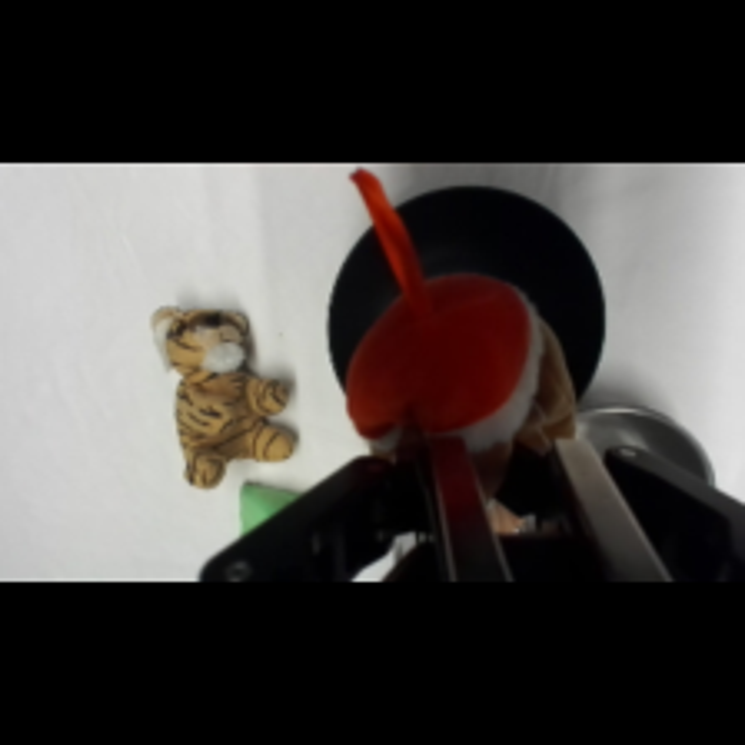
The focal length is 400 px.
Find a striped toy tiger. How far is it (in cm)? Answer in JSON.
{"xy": [224, 410], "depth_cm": 27.4}
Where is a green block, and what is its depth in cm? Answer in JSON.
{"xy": [261, 507], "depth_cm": 33.5}
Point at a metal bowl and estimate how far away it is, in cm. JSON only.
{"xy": [606, 427], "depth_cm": 30.2}
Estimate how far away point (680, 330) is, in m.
0.297
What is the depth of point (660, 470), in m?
0.100
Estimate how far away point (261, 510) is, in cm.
33.3
